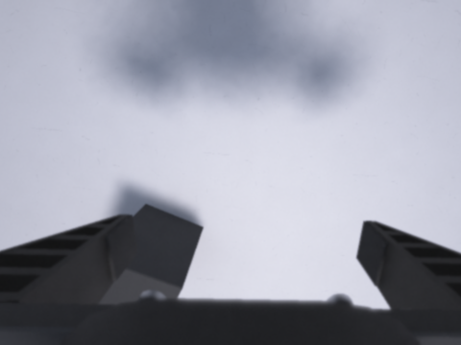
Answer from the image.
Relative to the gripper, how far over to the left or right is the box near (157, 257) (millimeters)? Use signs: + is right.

-75

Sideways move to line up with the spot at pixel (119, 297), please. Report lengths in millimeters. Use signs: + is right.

-97

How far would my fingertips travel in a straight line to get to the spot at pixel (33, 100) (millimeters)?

240

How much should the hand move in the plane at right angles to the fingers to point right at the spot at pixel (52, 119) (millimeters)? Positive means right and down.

[-181, -39]

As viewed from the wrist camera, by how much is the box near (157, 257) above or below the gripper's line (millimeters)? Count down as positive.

65

